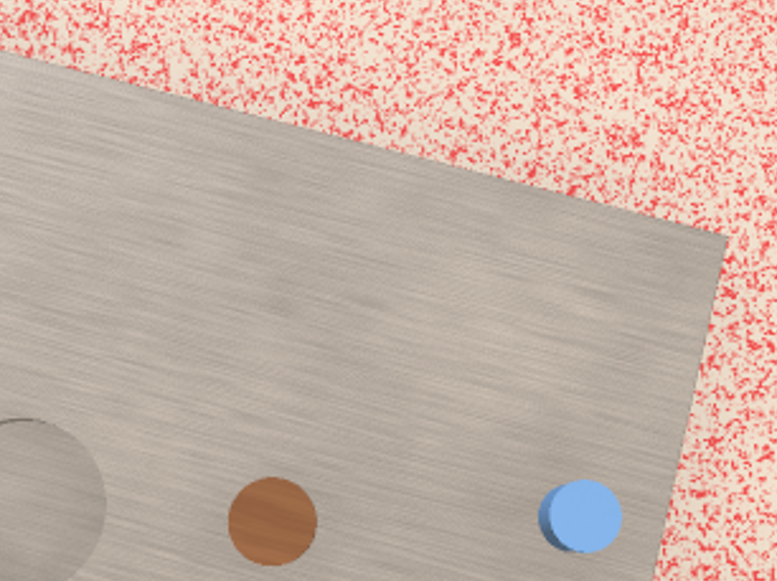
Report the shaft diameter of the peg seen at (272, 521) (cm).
2.1
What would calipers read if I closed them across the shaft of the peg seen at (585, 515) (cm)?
1.7
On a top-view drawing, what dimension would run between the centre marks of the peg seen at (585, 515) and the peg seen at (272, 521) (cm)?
7.4
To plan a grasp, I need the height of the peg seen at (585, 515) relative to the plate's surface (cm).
1.8
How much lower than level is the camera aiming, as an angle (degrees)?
78
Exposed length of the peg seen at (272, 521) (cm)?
0.9
